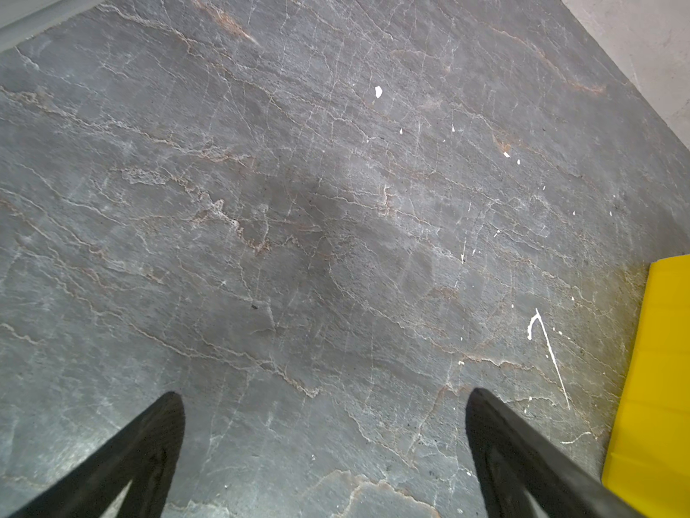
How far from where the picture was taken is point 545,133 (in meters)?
0.297

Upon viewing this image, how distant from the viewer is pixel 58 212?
130 mm

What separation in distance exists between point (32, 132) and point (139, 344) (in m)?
0.112

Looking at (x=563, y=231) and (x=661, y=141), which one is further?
(x=661, y=141)

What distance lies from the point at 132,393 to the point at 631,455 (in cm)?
32.3

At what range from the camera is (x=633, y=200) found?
1.086ft

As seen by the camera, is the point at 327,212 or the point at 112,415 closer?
the point at 112,415

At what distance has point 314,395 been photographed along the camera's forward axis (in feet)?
0.524

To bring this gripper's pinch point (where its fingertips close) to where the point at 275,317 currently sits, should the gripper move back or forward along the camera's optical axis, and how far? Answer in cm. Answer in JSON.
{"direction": "forward", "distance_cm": 6.5}

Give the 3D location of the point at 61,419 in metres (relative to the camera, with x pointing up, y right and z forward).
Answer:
(-0.064, -0.121, 0.117)

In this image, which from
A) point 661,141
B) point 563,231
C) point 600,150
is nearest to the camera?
point 563,231

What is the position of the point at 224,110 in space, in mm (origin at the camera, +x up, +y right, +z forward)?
(87, -75, 173)

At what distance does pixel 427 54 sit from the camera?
0.256 meters

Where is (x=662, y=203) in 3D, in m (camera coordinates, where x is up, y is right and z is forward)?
(0.060, 0.361, 0.354)

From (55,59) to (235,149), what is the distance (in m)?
0.100

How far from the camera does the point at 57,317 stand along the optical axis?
0.123 meters

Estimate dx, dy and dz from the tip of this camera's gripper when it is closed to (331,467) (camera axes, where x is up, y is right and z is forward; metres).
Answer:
(-0.055, -0.001, 0.060)

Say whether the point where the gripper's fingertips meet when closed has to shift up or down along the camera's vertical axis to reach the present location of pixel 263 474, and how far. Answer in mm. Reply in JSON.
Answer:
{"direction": "down", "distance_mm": 50}

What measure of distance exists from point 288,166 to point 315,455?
6.12 inches

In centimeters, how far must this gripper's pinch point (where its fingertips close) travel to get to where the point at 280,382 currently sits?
6.7

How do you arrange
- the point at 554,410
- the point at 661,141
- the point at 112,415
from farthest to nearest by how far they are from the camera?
the point at 661,141
the point at 554,410
the point at 112,415

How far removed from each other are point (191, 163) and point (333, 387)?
144 millimetres

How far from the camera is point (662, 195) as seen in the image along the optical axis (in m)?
0.359

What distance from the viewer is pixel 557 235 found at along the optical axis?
10.58 inches

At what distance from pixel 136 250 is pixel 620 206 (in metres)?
0.431

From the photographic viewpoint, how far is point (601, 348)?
0.259 m
